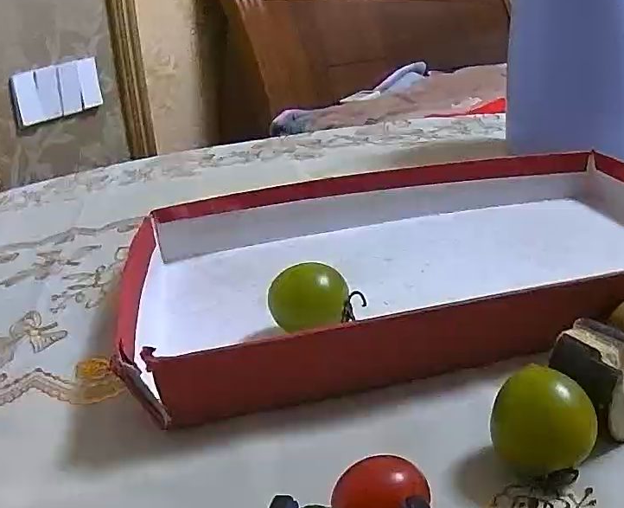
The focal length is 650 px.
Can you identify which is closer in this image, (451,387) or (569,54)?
(451,387)

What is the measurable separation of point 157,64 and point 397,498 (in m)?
1.23

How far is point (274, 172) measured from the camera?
604mm

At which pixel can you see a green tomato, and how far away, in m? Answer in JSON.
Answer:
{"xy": [308, 297], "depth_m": 0.275}

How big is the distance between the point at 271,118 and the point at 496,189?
95.2 centimetres

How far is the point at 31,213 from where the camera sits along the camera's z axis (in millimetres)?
592

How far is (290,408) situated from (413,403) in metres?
0.05

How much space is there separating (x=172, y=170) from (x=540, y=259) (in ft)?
1.43

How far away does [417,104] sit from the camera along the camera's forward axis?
4.620ft

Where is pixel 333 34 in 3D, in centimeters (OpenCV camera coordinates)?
(4.7, -55.6, 157.1)

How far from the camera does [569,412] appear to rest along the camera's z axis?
7.09 inches

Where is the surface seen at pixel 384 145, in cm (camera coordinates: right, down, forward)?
(7.3, -11.3, 66.5)

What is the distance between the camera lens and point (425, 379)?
9.69 inches

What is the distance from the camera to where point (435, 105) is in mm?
1420

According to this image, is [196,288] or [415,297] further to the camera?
[196,288]

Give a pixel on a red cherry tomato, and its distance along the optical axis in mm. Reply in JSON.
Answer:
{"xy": [379, 485], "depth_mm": 159}

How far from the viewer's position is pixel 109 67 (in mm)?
1113

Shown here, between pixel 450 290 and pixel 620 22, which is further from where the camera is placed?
pixel 620 22

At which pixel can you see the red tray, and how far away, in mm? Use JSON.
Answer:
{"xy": [440, 344], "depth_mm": 241}

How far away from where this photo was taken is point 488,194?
0.43m
